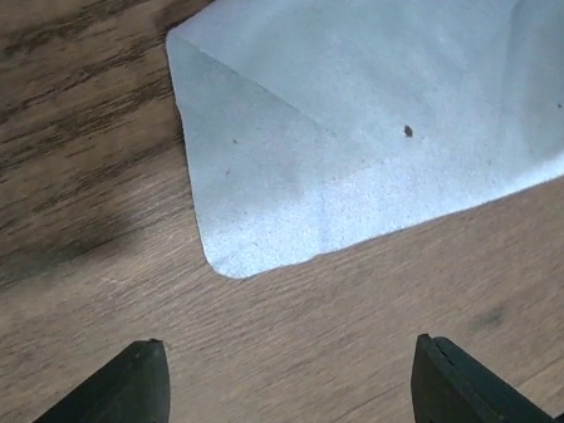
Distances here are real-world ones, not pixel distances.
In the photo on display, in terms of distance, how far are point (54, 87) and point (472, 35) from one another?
0.098 metres

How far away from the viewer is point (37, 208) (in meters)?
0.104

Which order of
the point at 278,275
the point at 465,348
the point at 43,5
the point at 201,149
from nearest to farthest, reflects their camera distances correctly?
the point at 43,5 → the point at 201,149 → the point at 278,275 → the point at 465,348

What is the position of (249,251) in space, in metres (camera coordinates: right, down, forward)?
(-0.008, 0.010, 0.127)

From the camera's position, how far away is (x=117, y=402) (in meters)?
0.073

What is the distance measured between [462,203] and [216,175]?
2.97 inches

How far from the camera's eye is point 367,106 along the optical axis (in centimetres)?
11.9

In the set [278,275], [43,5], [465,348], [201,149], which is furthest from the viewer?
[465,348]

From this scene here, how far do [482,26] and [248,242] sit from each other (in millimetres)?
80

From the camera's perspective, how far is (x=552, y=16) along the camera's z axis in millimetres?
126

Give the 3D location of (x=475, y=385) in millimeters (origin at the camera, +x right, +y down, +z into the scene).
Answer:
(28, 25, 71)

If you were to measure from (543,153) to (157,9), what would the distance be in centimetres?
11.8

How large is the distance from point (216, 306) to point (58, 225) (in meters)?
0.045

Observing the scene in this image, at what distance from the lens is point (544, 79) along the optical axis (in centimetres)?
13.4

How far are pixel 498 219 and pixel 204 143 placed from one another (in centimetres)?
9.8

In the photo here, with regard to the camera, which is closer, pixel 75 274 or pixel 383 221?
pixel 75 274

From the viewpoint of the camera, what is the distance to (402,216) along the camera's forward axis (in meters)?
0.139

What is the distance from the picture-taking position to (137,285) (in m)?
0.120

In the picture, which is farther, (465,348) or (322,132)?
(465,348)

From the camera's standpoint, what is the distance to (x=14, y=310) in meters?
0.112

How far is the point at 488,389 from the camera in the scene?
0.229 ft

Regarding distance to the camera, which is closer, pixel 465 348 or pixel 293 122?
pixel 293 122

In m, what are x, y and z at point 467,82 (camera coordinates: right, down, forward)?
(0.049, -0.034, 0.126)
